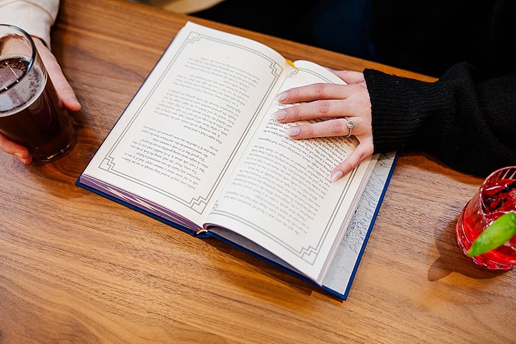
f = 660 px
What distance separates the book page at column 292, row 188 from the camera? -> 66.5 cm
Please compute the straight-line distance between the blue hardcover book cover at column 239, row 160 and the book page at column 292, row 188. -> 6.9 cm
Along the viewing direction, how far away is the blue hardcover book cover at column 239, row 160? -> 69.6 cm
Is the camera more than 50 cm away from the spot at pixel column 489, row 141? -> Yep
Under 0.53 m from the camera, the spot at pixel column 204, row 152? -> Nope
